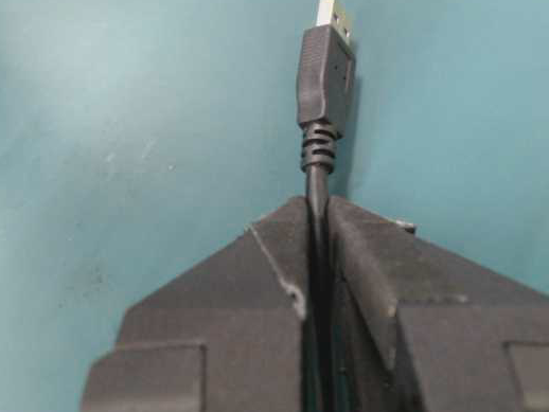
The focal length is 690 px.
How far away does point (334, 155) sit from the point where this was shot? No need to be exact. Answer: approx. 16 cm
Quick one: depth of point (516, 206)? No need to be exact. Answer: approx. 16 cm
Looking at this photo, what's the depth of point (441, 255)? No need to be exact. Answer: approx. 10 cm
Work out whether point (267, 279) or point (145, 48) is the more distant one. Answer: point (145, 48)
